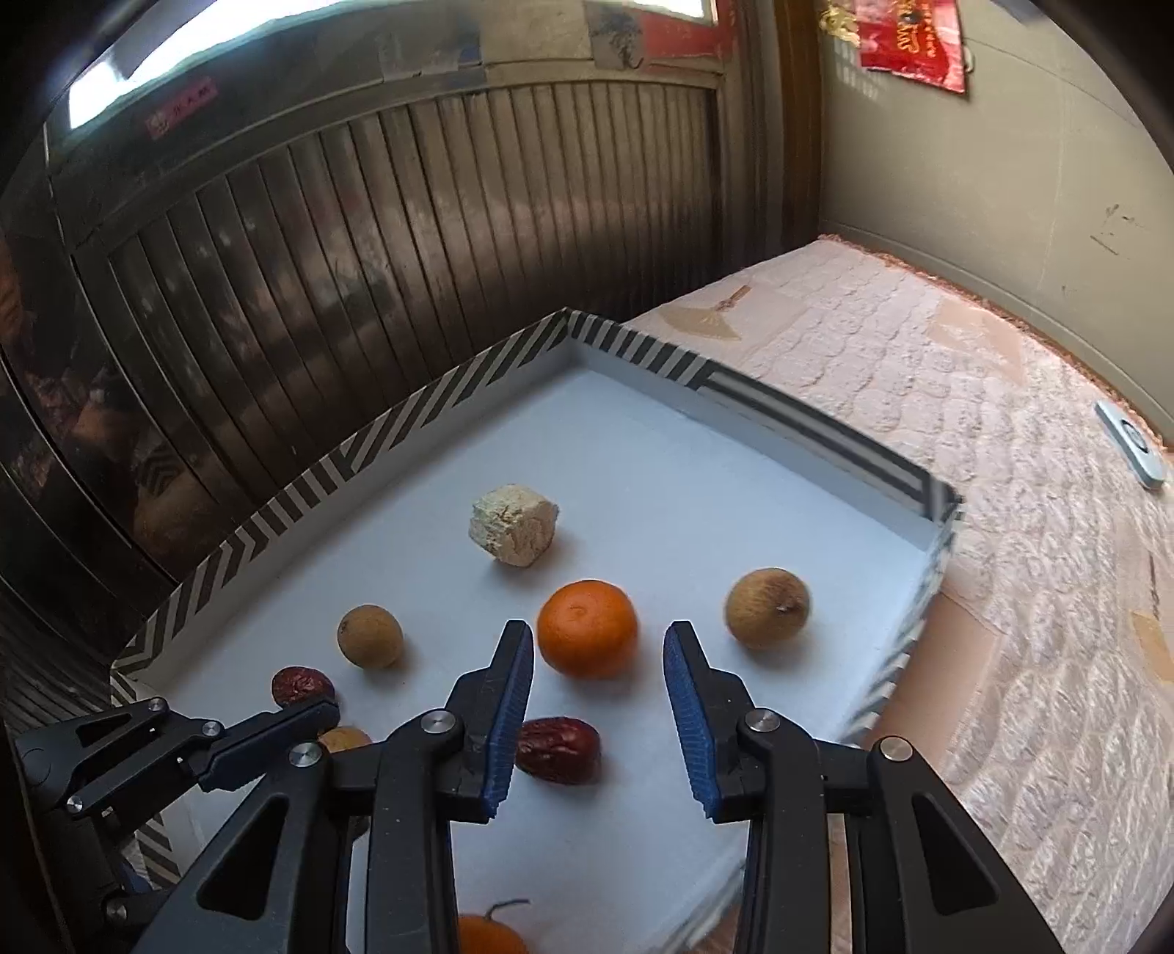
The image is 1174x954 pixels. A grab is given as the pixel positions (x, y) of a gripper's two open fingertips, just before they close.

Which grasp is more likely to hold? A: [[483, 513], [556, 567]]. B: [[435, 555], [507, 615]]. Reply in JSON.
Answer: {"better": "A", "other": "misses"}

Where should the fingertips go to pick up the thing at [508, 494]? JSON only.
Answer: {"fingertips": [[465, 507], [579, 577]]}

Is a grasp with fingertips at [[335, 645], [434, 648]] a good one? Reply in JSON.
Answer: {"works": true}

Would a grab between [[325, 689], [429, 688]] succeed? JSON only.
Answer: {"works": false, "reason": "slips"}

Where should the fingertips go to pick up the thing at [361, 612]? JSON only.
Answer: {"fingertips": [[345, 693], [417, 601]]}

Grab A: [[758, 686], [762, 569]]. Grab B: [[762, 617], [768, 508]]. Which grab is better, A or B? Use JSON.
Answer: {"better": "A", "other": "finger_hits_object"}

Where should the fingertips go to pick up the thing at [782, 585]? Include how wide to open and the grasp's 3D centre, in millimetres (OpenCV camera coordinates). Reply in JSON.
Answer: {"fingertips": [[708, 701], [804, 561]], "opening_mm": 64, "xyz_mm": [58, 35, 140]}

